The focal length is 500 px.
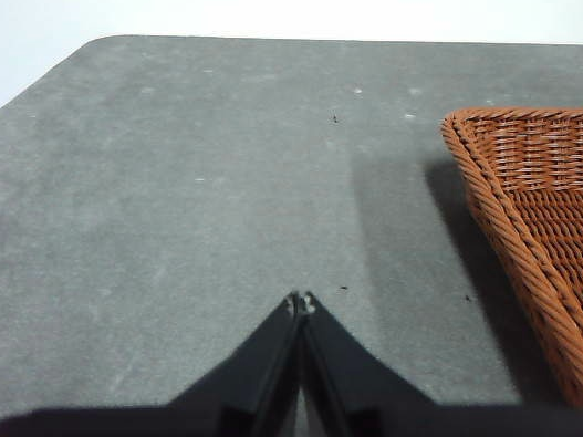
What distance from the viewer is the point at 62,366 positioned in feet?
0.841

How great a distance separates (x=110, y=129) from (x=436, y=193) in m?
0.304

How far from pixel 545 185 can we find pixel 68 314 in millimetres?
340

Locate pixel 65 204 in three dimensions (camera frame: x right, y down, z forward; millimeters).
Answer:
(-166, -11, 373)

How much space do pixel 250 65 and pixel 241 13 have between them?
0.116m

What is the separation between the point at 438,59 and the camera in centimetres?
66.4

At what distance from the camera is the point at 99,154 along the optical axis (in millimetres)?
437

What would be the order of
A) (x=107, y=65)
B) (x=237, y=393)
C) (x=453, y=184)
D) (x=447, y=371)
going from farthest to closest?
(x=107, y=65), (x=453, y=184), (x=447, y=371), (x=237, y=393)

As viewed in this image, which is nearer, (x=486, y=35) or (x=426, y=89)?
(x=426, y=89)

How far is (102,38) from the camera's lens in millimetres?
729

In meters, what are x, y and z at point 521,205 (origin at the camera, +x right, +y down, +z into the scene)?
(0.167, -0.010, 0.363)

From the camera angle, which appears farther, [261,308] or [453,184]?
[453,184]

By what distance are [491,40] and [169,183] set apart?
561 millimetres

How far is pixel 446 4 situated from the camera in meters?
0.701

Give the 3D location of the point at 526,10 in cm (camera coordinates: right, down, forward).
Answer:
(33.3, -29.5, 70.4)

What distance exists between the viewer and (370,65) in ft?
2.115

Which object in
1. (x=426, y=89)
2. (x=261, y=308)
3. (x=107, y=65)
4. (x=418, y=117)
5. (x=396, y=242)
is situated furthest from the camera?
(x=107, y=65)

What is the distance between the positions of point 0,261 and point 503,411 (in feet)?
1.099

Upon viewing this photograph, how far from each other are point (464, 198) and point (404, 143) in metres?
0.098

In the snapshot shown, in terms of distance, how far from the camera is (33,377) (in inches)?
9.90

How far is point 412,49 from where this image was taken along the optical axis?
27.56 inches

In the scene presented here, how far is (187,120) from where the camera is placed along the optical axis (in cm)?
49.9

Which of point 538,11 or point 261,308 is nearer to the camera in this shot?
point 261,308
